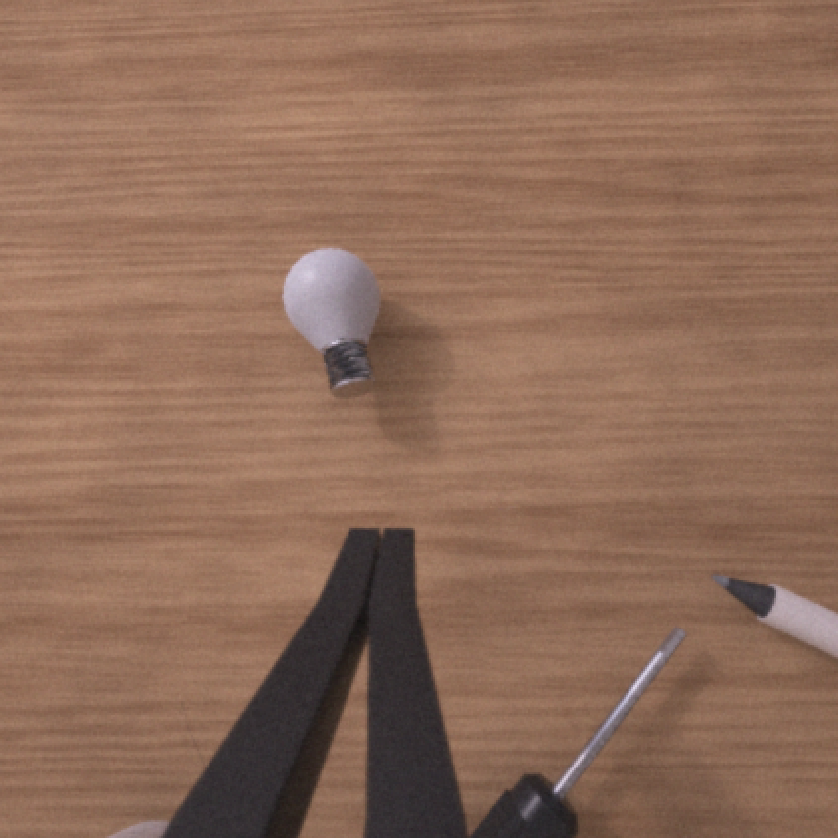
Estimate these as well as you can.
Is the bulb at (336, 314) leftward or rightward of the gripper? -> Left.
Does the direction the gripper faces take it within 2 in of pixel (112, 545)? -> No.
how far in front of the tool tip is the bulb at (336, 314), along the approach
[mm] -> Roughly 77 mm.
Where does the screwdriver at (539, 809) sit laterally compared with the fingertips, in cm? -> Right 4.2 cm.
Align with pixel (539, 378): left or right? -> Right.
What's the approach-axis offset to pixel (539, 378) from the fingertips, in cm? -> Roughly 9.0 cm.
